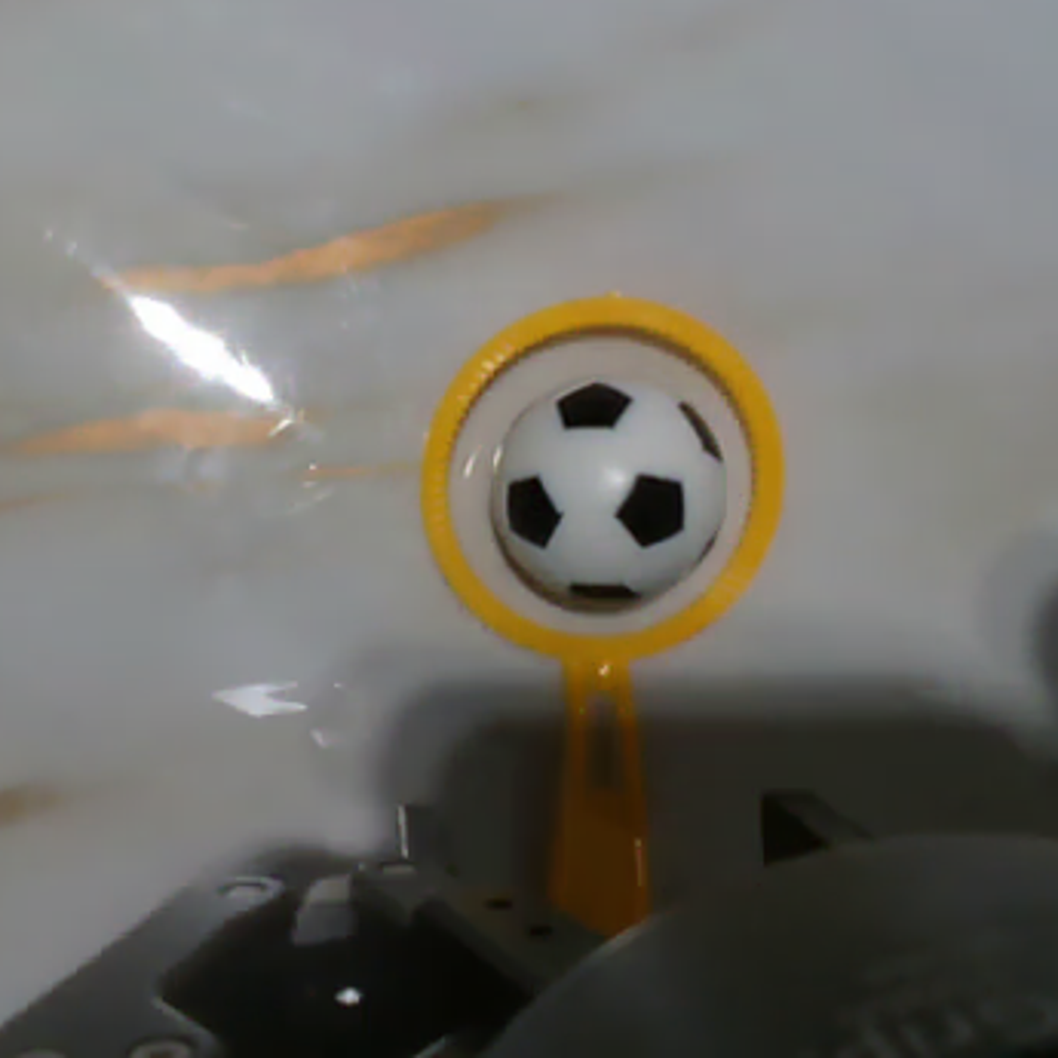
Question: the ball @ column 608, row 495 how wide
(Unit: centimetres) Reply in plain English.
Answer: In reality, the ball @ column 608, row 495 is 3.3 centimetres wide.

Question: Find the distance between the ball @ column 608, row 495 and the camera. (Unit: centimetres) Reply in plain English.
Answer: The depth of the ball @ column 608, row 495 is 19.6 centimetres.

